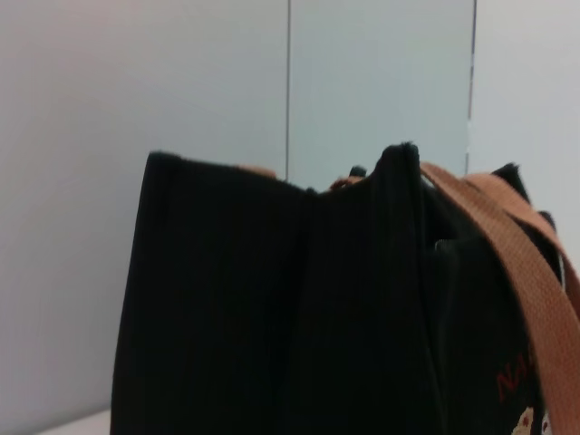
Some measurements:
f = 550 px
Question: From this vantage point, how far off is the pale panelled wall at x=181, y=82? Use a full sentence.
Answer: Relative to the camera, the pale panelled wall at x=181, y=82 sits at a depth of 489mm.

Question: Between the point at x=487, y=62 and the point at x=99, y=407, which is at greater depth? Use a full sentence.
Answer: Ranking the point at x=487, y=62 and the point at x=99, y=407 by depth, the farther comes out as the point at x=487, y=62.

